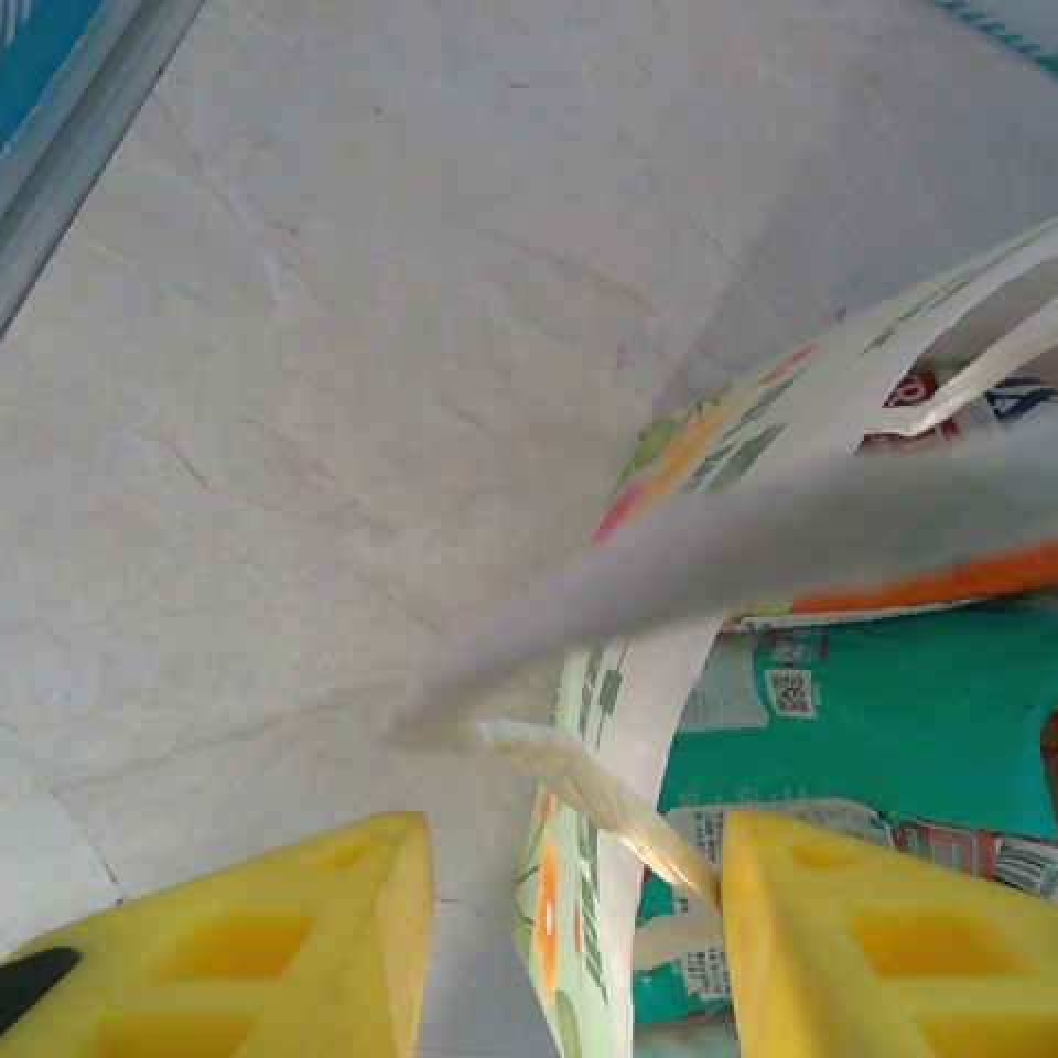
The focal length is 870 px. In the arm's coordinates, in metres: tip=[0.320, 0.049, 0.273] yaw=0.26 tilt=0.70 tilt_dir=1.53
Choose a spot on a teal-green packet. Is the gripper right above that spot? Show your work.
Teal-green packet: at (913, 715)
Going straight down, the gripper lands at: (414, 759)
Gap right in the image ≈ 0.101 m
Gap up in the image ≈ 0.014 m
Image right, in the arm's axes = (cos(yaw), sin(yaw)) = (cos(0.26), sin(0.26)) = (0.966, 0.257)
Image up, in the arm's axes = (-sin(yaw), cos(yaw)) = (-0.257, 0.966)
Move = gap right * image right + gap up * image up = 0.101 * (0.966, 0.257) + 0.014 * (-0.257, 0.966) = (0.094, 0.039) m
New position = tip + move = (0.320, 0.049) + (0.094, 0.039) = (0.414, 0.088) m
Length of the move = sqrt(0.094^2 + 0.039^2) = 0.102 m
Lined up (within 0.02 m)? 0.102 >= 0.02, so no
